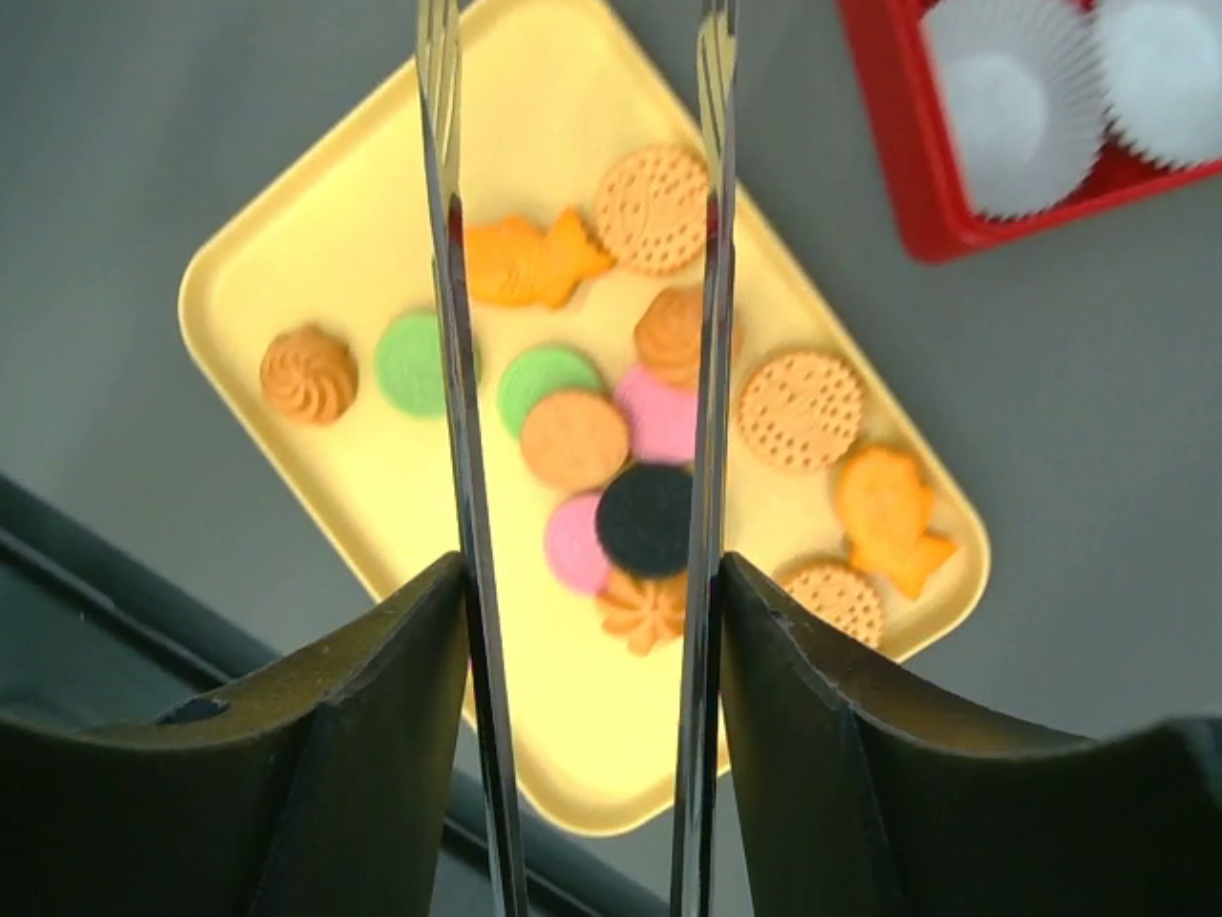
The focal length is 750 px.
[request] Would sliding the orange swirl cookie at pixel (308,373) rightward in the image start closing the horizontal gap to the black cookie at pixel (642,516)?
[reply] yes
[request] Counting pixel rows from the top of the image, which of the black cookie at pixel (642,516) or the orange swirl cookie at pixel (308,373) has the higher row index?
[reply] the black cookie
[request] Which side of the black cookie at pixel (642,516) is the orange swirl cookie at pixel (308,373) on, right or left?
[reply] left
